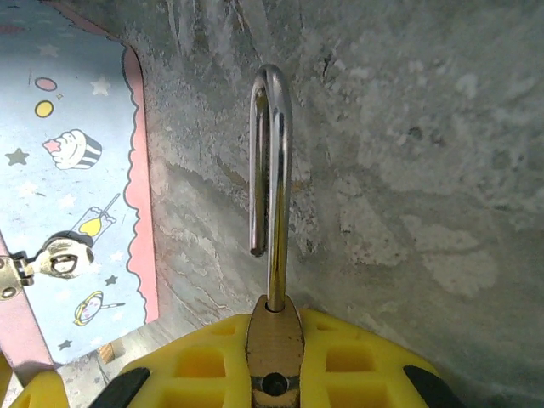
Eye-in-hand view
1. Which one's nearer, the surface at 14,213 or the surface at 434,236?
the surface at 434,236
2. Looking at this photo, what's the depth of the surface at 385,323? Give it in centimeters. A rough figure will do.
roughly 7 centimetres
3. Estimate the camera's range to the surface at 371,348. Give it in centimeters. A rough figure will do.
roughly 7 centimetres
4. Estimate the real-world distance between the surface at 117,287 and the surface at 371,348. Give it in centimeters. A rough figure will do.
roughly 15 centimetres
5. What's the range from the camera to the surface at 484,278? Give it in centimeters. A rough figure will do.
roughly 5 centimetres
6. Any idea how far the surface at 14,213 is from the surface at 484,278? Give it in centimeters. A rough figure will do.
roughly 14 centimetres
